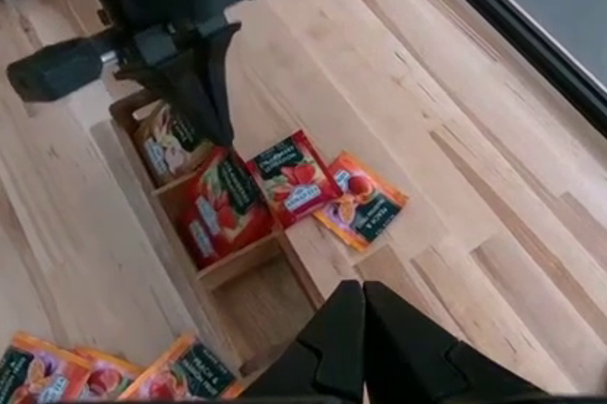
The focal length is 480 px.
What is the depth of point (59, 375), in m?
0.354
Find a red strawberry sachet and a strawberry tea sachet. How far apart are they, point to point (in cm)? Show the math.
Red strawberry sachet: pixel (300, 188), depth ≈ 41.7 cm
Strawberry tea sachet: pixel (359, 215), depth ≈ 41.2 cm
Offset across the image ≈ 5.6 cm
Depth offset = 41.7 − 41.2 = 0.5 cm
Distance = √(offset across the image² + depth offset²) = √(5.6² + 0.5²) = 5.6 cm
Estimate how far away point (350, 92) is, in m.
0.465
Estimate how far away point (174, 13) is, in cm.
26.5
